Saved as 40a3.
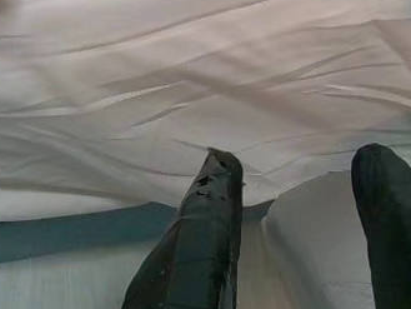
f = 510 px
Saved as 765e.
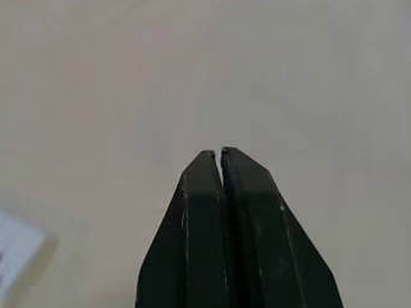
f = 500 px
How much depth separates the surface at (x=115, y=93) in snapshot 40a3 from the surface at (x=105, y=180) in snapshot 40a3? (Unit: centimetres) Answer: 8.3
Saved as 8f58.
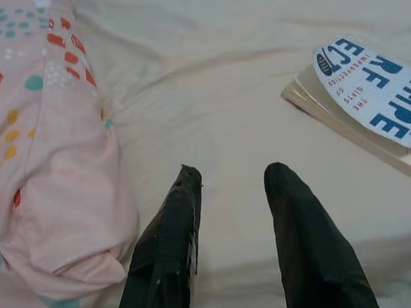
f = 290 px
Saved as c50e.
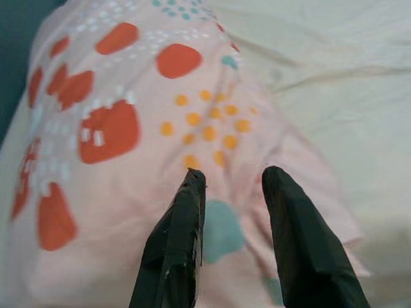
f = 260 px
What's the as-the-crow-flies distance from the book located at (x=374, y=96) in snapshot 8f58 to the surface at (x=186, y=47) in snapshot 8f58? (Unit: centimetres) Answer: 31.9
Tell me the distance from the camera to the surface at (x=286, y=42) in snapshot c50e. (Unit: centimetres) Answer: 53.7
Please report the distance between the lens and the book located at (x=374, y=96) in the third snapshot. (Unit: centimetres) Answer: 38.5
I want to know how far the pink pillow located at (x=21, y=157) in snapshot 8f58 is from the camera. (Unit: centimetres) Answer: 28.4
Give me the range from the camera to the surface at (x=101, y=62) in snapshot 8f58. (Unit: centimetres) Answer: 55.6
